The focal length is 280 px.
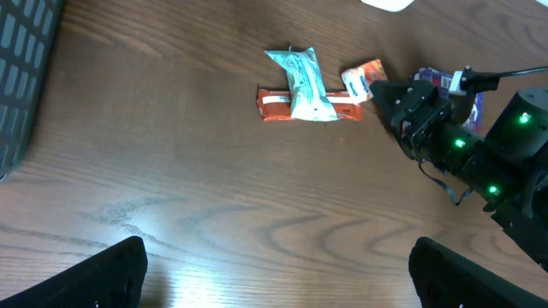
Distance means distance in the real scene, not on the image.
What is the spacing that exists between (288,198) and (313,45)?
24.6 centimetres

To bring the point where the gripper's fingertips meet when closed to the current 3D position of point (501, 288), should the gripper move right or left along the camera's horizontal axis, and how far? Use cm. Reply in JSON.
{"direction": "right", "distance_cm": 5.0}

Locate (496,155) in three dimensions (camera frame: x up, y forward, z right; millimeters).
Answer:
(-1, 301, 241)

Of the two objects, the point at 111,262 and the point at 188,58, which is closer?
the point at 111,262

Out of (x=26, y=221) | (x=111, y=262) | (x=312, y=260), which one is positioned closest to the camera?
(x=111, y=262)

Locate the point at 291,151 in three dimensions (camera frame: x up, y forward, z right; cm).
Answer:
(0.5, 43.3, 2.4)

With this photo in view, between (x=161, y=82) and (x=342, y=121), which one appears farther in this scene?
(x=342, y=121)

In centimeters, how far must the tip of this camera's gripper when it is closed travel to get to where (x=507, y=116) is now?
30.7

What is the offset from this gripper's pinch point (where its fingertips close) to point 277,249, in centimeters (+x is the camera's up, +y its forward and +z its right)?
(-11.2, 33.2, 0.4)

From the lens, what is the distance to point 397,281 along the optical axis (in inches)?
19.74

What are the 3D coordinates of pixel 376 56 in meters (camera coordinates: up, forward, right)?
(0.170, 0.480, 0.174)

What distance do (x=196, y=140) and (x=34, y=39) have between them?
0.198m

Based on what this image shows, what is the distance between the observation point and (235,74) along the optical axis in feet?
1.322

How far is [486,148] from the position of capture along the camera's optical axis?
0.312 metres

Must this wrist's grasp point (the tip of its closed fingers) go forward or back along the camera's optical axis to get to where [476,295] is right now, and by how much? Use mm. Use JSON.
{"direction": "back", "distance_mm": 31}

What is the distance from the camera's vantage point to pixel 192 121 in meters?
0.385

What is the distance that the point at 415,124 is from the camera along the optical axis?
1.134 ft

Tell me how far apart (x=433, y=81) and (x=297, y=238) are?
342 millimetres

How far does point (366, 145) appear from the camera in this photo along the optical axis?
0.476 meters

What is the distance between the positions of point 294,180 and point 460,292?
364 mm

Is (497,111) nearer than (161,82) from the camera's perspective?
No

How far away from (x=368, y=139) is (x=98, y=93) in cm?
40.7

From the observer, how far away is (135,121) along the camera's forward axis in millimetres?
362

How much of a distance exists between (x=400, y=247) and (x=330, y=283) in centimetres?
15.0

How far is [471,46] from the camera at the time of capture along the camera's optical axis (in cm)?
55.4

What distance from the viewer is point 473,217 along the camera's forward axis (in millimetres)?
560

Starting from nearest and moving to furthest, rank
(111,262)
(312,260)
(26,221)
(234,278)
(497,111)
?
(111,262) → (26,221) → (234,278) → (312,260) → (497,111)
